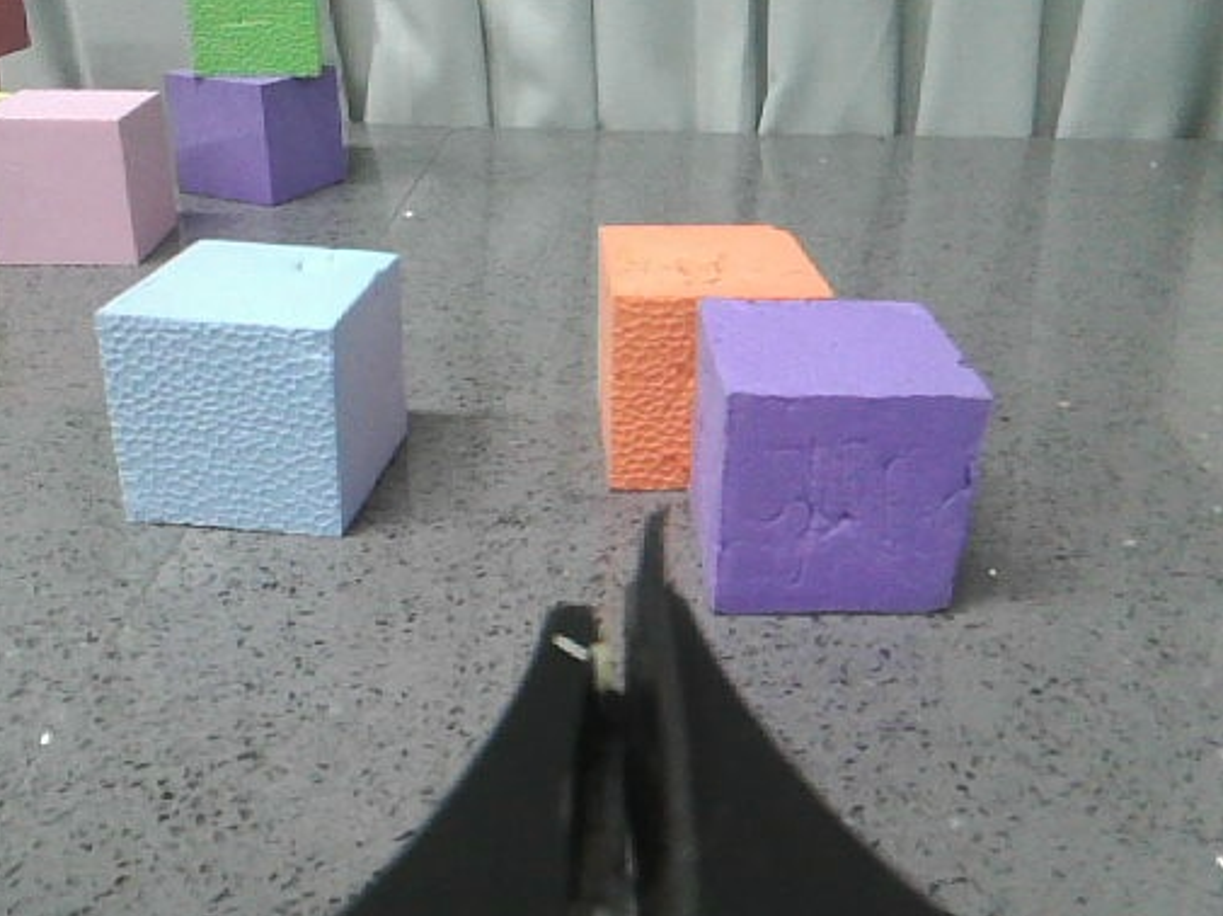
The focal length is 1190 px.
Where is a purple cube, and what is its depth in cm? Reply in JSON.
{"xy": [843, 410], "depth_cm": 26.2}
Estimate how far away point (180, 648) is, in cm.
27.0
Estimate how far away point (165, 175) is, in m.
0.541
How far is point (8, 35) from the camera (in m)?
0.608
